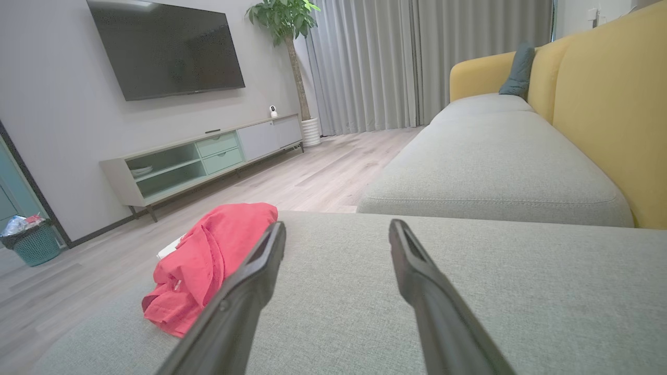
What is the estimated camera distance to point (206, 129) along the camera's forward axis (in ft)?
8.493

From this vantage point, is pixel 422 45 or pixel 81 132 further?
pixel 422 45

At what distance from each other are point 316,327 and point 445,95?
3.770 meters

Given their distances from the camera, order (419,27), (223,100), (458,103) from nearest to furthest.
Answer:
1. (458,103)
2. (223,100)
3. (419,27)

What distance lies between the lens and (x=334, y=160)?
2.601 m

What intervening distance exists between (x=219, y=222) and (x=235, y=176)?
2.591 metres

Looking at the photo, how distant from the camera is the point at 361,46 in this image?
3552 mm

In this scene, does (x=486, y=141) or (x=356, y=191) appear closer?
(x=486, y=141)

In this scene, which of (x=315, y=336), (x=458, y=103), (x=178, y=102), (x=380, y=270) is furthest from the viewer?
(x=178, y=102)

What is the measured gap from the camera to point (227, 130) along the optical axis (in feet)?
7.786

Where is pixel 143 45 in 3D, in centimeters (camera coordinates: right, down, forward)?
(-153.1, -131.0, 198.8)

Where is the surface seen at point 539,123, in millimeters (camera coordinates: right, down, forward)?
(797, -329, 969)

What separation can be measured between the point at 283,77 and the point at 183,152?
1.914m

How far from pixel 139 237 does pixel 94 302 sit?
0.716m

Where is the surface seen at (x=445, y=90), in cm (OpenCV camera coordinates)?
(145.1, -153.2, 330.8)

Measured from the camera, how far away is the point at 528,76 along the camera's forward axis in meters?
1.801

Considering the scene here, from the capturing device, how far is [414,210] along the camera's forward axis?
60.2 centimetres

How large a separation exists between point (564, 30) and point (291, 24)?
2.811 m

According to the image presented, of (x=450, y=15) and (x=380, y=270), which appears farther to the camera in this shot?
(x=450, y=15)

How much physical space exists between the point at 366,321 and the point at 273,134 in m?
2.891

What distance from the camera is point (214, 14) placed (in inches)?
98.81

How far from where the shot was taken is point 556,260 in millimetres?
272

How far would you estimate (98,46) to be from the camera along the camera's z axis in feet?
5.903
